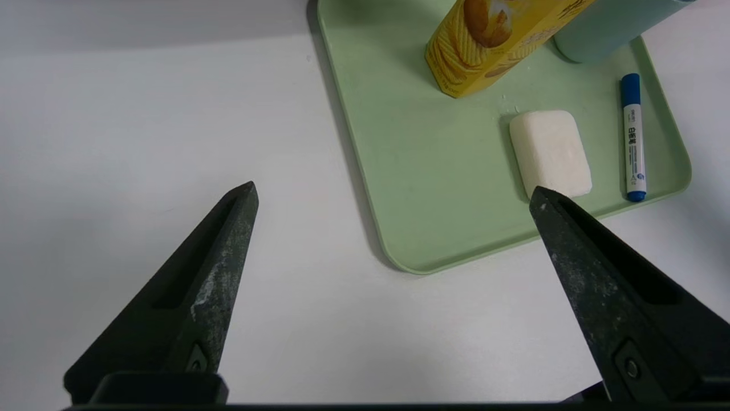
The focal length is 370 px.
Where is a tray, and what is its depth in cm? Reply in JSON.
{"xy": [447, 196], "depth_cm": 32.2}
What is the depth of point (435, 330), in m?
0.298
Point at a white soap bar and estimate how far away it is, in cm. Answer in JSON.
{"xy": [543, 130], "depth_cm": 33.4}
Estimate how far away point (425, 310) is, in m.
0.298
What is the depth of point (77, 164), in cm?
24.8
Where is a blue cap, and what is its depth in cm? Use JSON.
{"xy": [629, 81], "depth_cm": 40.1}
